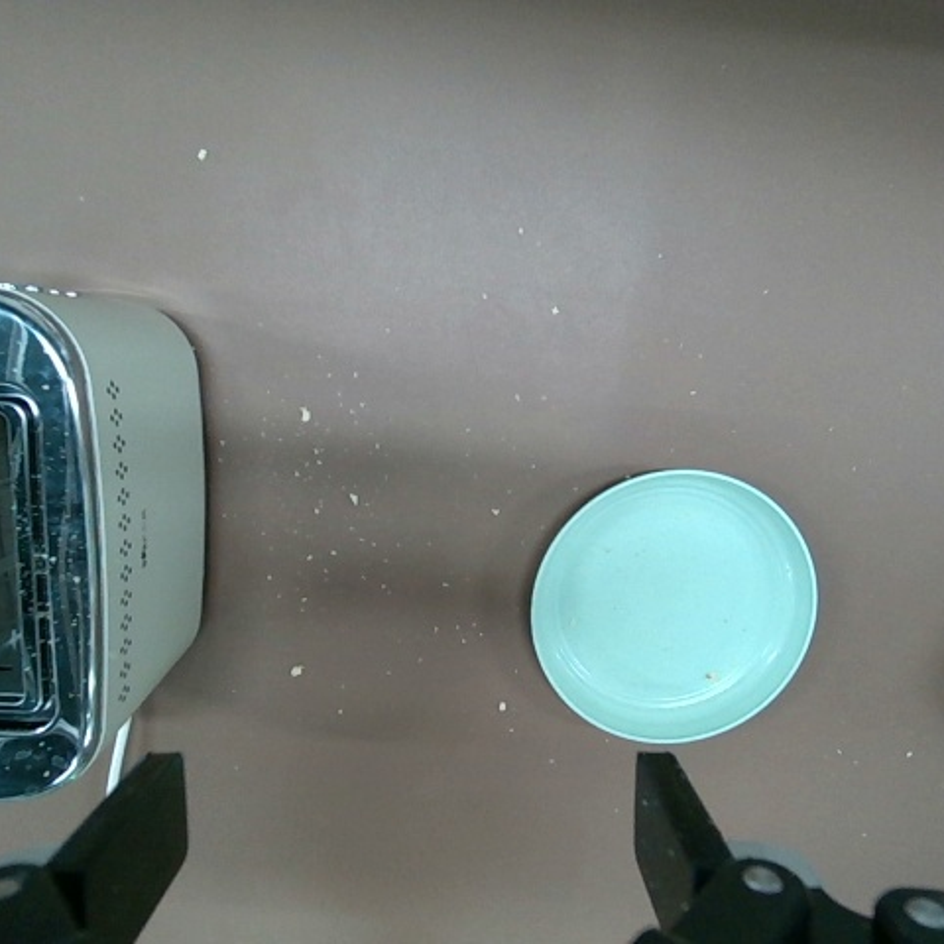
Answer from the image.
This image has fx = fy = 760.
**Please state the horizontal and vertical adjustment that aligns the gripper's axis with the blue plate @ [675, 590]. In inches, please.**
It's 6.4 in to the right and 1.9 in down.

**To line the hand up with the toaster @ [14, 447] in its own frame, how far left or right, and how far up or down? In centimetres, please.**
The in-plane displacement from the gripper axis to the toaster @ [14, 447] amounts to 18.7 cm to the left and 6.2 cm up.

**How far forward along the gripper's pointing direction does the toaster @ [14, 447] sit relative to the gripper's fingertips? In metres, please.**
0.175 m ahead.

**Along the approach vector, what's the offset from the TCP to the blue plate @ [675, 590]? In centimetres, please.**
About 37.4 cm, forward only.

